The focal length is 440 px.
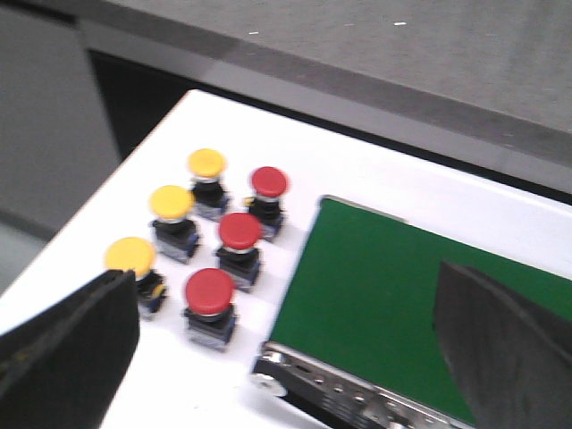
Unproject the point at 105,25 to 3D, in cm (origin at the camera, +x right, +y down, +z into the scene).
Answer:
(-24.7, -23.2, 60.5)

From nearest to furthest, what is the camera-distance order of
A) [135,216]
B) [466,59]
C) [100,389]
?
[100,389], [135,216], [466,59]

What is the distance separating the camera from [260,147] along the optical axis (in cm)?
54.9

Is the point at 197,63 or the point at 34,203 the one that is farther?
the point at 34,203

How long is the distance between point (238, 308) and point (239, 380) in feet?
0.21

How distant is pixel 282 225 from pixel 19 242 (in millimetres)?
1047

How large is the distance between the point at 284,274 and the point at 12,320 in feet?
0.78

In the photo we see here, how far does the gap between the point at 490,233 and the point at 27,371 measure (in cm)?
50.0

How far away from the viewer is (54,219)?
1.17 m

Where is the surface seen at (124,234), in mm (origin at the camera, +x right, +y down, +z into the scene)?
(-163, 39, 445)

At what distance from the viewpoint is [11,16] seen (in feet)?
2.16

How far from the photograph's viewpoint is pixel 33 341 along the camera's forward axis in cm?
7.6

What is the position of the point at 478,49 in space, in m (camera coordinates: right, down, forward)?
(0.250, -0.191, 0.580)

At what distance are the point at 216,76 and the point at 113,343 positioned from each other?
54.3cm

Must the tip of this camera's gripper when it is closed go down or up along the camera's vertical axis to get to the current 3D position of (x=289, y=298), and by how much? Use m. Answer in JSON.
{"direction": "down", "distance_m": 0.045}

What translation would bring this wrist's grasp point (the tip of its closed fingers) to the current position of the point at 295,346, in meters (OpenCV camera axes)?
(0.007, 0.073, 0.197)

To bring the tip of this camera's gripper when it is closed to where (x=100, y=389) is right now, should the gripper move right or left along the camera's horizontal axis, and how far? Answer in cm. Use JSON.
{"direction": "left", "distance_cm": 3.8}

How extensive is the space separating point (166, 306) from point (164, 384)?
6.8 centimetres

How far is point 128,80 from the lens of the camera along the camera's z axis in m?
0.67

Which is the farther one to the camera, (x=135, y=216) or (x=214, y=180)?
(x=135, y=216)

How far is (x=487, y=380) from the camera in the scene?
92 mm

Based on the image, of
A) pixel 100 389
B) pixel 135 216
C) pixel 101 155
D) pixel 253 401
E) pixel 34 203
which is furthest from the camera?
pixel 34 203

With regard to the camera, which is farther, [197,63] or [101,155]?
[101,155]

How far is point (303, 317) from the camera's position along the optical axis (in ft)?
1.08

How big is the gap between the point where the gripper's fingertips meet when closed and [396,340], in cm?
23.5

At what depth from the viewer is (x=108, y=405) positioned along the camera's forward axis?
0.10m

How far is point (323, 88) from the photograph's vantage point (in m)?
0.55
